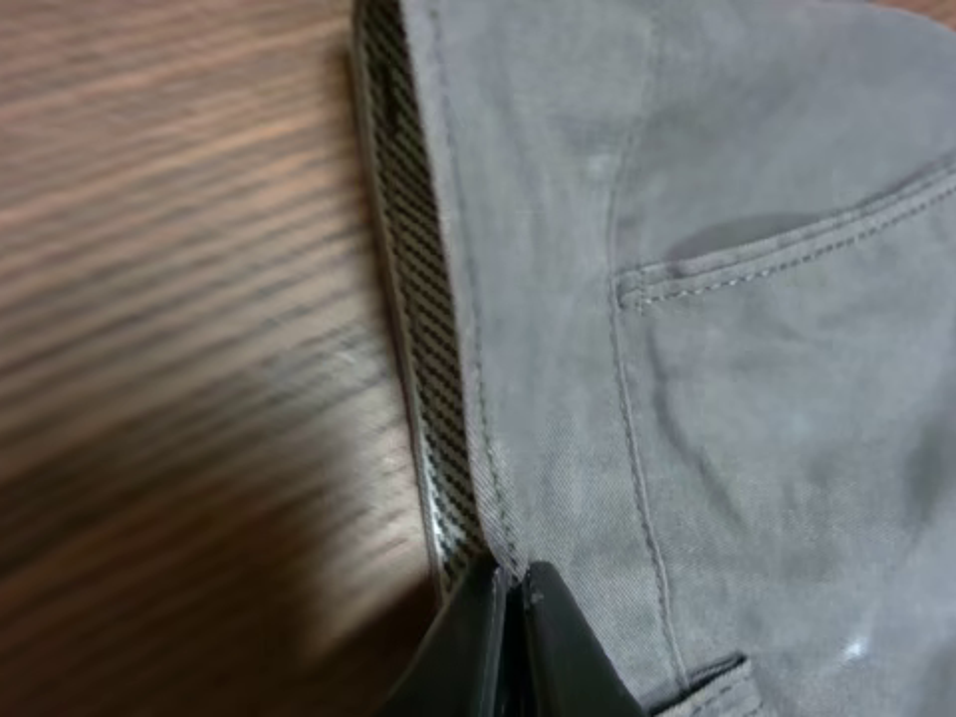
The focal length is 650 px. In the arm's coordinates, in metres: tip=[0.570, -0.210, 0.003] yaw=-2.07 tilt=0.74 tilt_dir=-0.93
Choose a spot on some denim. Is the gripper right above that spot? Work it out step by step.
Denim: at (795, 202)
Spot straight below the gripper: (495, 582)
Offset right in the picture: about 0.063 m
Offset up in the picture: about 0.074 m
Picture right, in the arm's axes = (cos(yaw), sin(yaw)) = (cos(-2.07), sin(-2.07)) = (-0.479, -0.878)
Picture up, in the arm's axes = (-sin(yaw), cos(yaw)) = (0.878, -0.479)
Move = offset right * picture right + offset up * picture up = 0.063 * (-0.479, -0.878) + 0.074 * (0.878, -0.479) = (0.035, -0.091) m
Goal = tip + move = (0.570, -0.210) + (0.035, -0.091) = (0.605, -0.301) m
Length of the move = sqrt(0.035^2 + (-0.091)^2) = 0.097 m
Lined up (within 0.02 m)? 0.097 >= 0.02, so no
